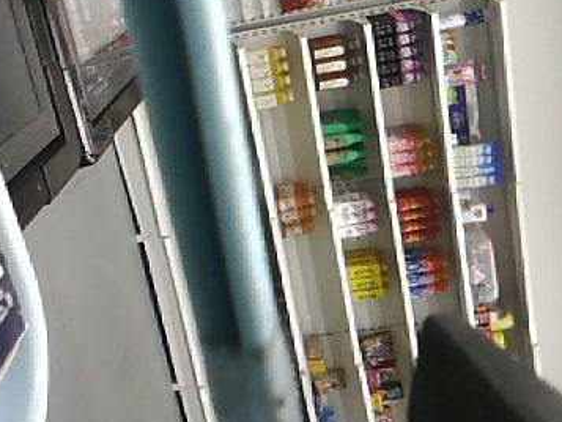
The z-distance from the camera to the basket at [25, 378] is 272 mm.
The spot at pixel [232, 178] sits 78 mm from the camera.
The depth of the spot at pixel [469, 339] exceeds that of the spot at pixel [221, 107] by 42 mm.
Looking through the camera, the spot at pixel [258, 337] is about 90 mm away.
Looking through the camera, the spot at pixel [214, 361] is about 93 mm away.
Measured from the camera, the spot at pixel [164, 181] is 80 mm away.
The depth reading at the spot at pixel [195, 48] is 75 mm.
